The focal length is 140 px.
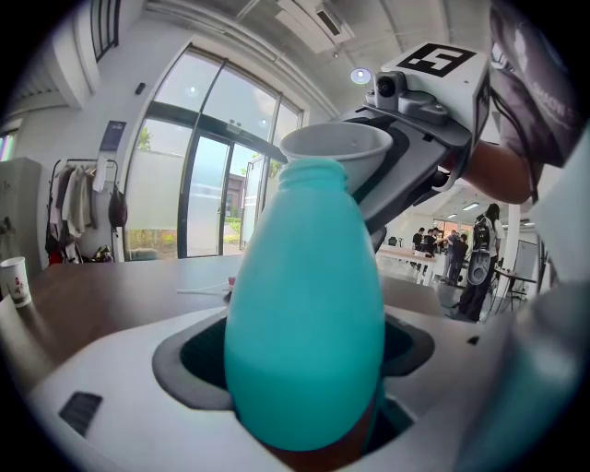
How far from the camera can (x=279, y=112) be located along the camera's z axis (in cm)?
288.5

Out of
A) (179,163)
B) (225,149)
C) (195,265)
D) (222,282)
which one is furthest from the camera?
(225,149)

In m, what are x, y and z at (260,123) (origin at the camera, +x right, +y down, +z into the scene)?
(-0.844, -2.593, 2.587)

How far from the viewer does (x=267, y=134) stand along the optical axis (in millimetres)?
2792

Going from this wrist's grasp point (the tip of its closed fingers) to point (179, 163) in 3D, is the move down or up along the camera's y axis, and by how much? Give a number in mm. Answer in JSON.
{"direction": "up", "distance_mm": 1258}

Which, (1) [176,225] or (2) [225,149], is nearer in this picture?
(1) [176,225]

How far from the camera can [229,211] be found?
2650 mm

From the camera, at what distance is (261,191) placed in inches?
115.21

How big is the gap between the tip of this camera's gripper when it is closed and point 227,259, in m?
0.53

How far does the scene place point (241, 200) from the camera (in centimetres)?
298.6

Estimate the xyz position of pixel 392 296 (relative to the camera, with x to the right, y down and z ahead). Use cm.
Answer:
(27.9, 17.6, 34.5)

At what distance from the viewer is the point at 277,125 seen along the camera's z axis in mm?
2918

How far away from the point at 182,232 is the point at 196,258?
211.0cm

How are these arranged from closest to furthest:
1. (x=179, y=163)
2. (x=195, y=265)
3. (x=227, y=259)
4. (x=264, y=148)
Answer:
(x=195, y=265) < (x=227, y=259) < (x=179, y=163) < (x=264, y=148)

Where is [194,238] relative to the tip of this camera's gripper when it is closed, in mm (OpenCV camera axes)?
(-1829, -27, 2034)

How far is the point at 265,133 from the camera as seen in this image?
8.968 feet

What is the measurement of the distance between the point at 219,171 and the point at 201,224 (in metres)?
1.05

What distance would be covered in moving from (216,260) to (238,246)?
2.84 metres

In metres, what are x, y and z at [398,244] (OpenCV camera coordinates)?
(5.021, 0.395, 6.022)

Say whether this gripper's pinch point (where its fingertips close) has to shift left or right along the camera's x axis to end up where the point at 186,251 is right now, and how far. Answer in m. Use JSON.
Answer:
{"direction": "left", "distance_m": 1.931}

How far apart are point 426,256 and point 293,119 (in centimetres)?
439.0

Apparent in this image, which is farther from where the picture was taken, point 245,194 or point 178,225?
point 245,194

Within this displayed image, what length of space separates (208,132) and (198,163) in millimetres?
624

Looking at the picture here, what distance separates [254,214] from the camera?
3009mm

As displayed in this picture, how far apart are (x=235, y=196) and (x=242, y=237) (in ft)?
3.24

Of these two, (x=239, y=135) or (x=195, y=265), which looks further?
(x=239, y=135)

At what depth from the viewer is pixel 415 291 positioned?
0.37m
